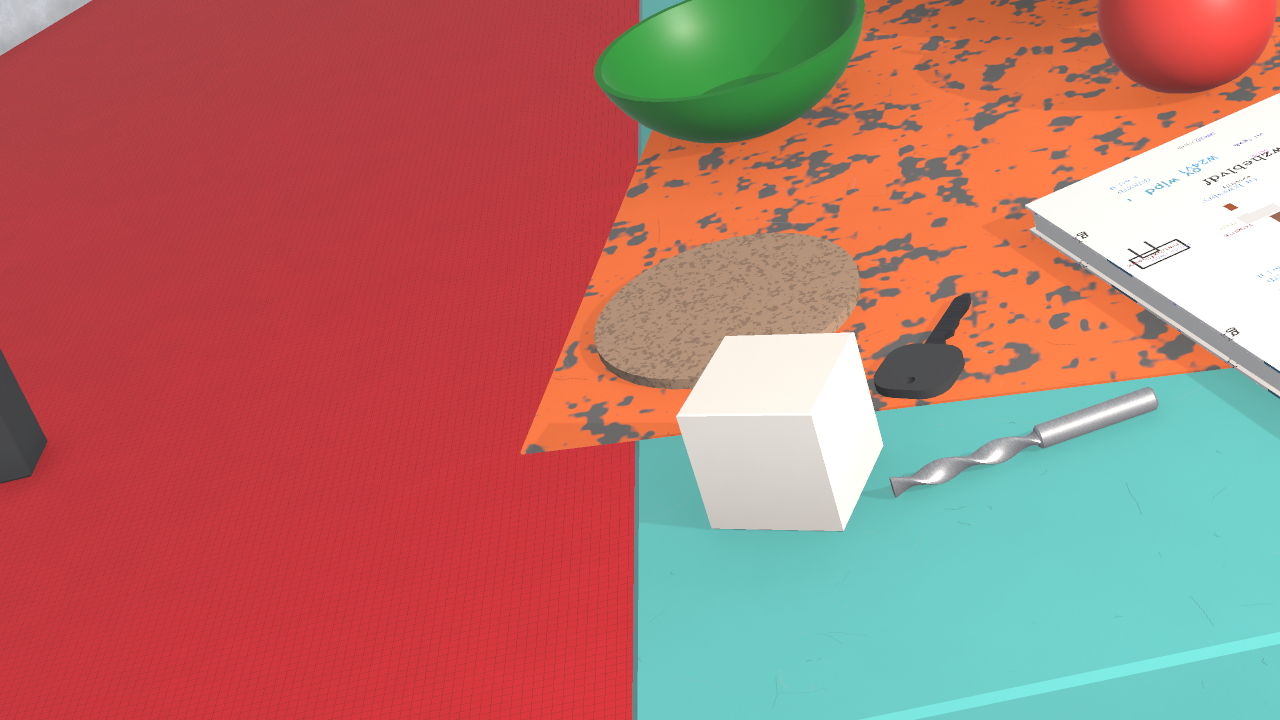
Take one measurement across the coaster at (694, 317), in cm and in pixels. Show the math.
True size ≈ 9.6 cm
Endpoints: (599, 355), (850, 256)
Size in pixels = √((850 - 599)² + (355 - 256)²) = 270 px
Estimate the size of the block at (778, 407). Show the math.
True size ≈ 5.8 cm
Endpoints: (776, 335), (782, 529)
Size in pixels = √((782 - 776)² + (529 - 335)²) = 194 px
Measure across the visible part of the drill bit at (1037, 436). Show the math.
True size ≈ 8.1 cm
Endpoints: (892, 487), (1156, 396)
Size in pixels = √((1156 - 892)² + (487 - 396)²) = 279 px
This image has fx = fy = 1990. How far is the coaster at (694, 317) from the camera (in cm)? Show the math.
Distance from the camera = focal length · true size / size in pixels = 1990 · 9.6 / 270 = 70.8 cm
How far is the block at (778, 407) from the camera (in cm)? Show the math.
Distance from the camera = focal length · true size / size in pixels = 1990 · 5.8 / 194 = 59.5 cm
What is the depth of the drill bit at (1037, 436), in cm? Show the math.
Distance from the camera = focal length · true size / size in pixels = 1990 · 8.1 / 279 = 57.8 cm
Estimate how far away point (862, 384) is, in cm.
59.2
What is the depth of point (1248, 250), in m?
0.622
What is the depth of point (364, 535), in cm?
190.1
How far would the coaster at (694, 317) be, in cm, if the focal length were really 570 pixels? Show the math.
Distance from the camera = focal length · true size / size in pixels = 570 · 9.6 / 270 = 20.3 cm
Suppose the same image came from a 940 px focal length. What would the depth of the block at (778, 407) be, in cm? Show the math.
Distance from the camera = focal length · true size / size in pixels = 940 · 5.8 / 194 = 28.1 cm
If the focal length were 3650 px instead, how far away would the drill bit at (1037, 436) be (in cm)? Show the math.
Distance from the camera = focal length · true size / size in pixels = 3650 · 8.1 / 279 = 106.0 cm
